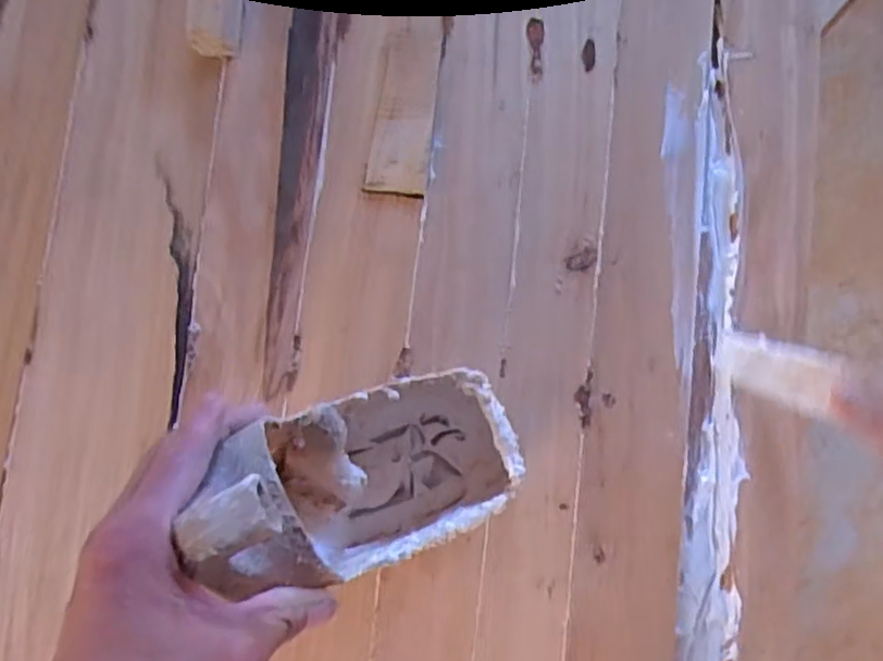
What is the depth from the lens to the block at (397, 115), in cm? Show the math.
Opposite edges: (412, 34), (394, 194)
Physical span across the view ≈ 11.7 cm
Span in the image = √((412 - 394)² + (194 - 34)²) = 161 px
Focal length ≈ 720 px
Distance from the camera = focal length · physical span / span in the image = 720 · 11.7 / 161 = 52.3 cm
